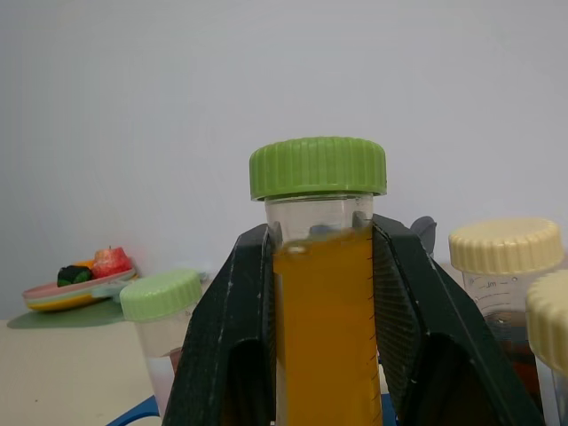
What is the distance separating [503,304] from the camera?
0.132 metres

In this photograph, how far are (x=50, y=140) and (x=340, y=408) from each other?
94.3 cm

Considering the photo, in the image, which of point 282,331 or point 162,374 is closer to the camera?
point 282,331

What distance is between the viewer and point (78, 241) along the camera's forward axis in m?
0.823

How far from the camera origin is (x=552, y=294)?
11.3 centimetres

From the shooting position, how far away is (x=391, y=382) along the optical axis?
0.073 metres

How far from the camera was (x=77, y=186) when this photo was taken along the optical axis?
2.625 feet

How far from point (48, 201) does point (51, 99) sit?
0.782 ft

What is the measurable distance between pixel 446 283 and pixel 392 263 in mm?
11

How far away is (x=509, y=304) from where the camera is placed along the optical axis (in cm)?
13.0

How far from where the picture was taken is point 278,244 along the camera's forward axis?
0.082 metres

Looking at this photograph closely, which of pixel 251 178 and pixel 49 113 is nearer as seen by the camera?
pixel 251 178

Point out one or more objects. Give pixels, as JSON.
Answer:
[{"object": "green-capped yellow tube", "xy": [323, 301]}]

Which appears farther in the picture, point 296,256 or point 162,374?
point 162,374

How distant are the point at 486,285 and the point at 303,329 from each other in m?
0.094

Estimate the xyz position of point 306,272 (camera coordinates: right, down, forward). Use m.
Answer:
(0.006, 0.014, 0.077)

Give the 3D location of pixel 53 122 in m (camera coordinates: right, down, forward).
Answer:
(-0.525, -0.204, 0.804)

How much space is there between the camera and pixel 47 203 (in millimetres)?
842
